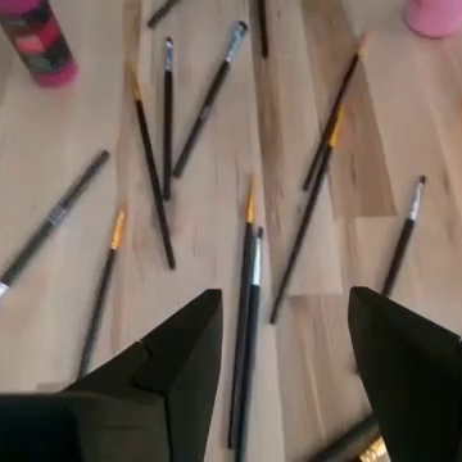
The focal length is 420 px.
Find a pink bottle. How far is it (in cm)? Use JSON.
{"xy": [32, 36], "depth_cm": 26.2}
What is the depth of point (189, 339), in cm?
7.4
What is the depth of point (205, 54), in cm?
32.3
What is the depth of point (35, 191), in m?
0.270
